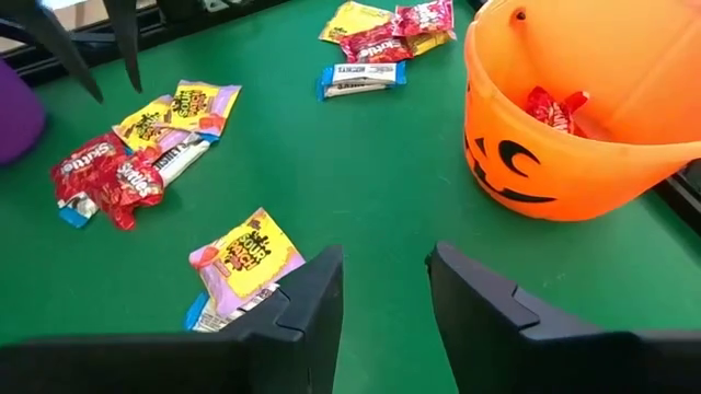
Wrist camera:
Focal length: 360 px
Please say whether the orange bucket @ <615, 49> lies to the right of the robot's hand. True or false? True
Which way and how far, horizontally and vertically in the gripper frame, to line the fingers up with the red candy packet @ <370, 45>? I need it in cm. Right: 0.6 centimetres and up: 7.8 centimetres
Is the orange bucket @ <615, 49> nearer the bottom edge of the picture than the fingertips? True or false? False
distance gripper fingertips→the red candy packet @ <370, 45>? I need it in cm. 38.1 centimetres
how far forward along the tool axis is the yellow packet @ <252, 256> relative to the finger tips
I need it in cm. 18.4 centimetres
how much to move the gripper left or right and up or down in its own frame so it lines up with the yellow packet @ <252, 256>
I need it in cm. Left: 10.5 centimetres and down: 10.6 centimetres
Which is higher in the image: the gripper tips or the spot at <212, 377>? The gripper tips
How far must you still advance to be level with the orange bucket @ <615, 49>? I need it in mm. 227 millimetres
